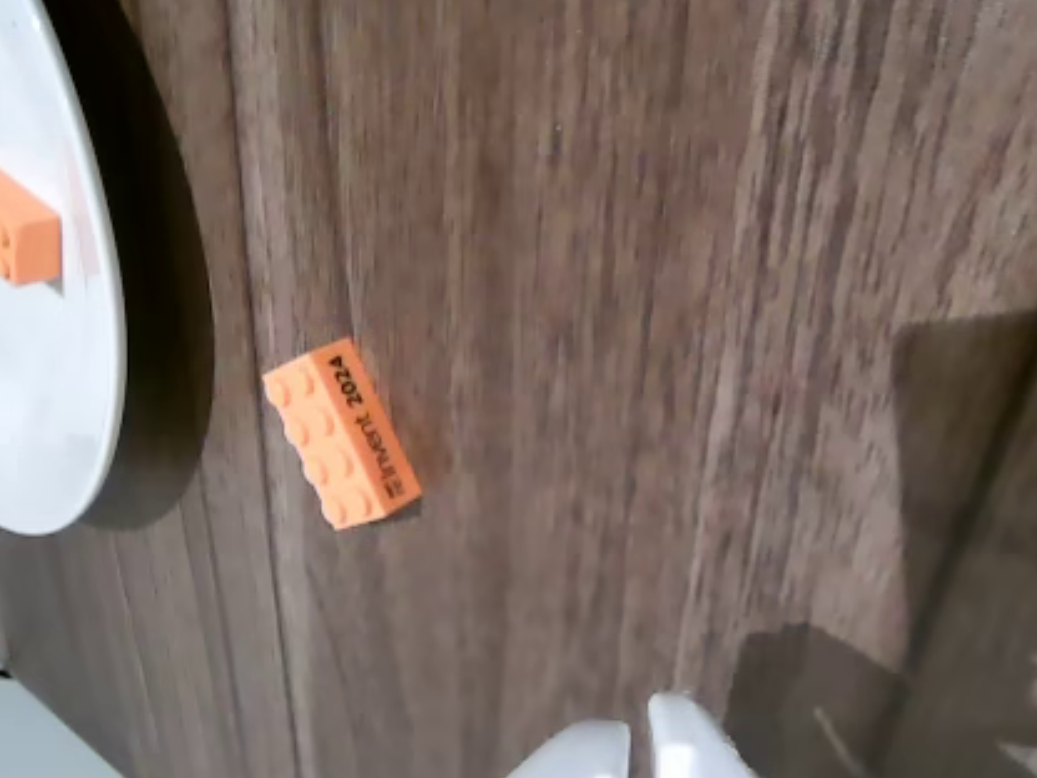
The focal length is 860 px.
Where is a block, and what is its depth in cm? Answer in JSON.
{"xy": [340, 430], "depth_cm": 16.3}
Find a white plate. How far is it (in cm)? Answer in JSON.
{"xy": [1, 380], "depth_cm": 25.5}
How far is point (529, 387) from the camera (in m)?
0.145
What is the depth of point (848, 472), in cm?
11.4
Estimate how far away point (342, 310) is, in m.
0.168
